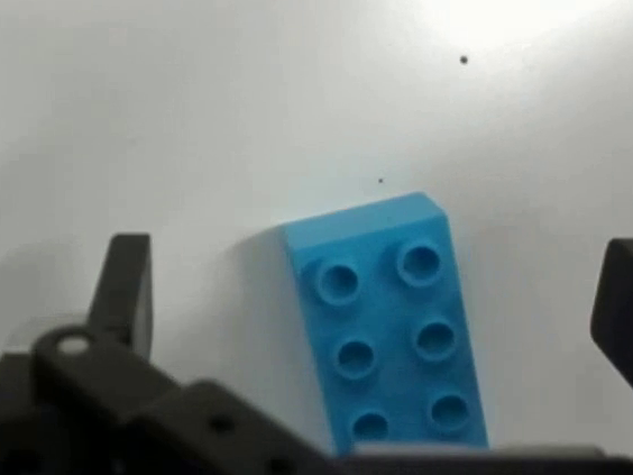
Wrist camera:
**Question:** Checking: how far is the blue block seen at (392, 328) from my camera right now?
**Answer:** From the lens, the blue block seen at (392, 328) is about 0.180 m away.

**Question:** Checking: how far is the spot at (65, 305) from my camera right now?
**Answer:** From the lens, the spot at (65, 305) is about 0.188 m away.

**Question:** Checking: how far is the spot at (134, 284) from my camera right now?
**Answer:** From the lens, the spot at (134, 284) is about 0.132 m away.

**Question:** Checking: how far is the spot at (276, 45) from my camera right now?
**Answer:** From the lens, the spot at (276, 45) is about 0.182 m away.

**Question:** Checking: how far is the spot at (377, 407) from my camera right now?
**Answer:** From the lens, the spot at (377, 407) is about 0.183 m away.

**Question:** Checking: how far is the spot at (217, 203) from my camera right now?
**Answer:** From the lens, the spot at (217, 203) is about 0.187 m away.

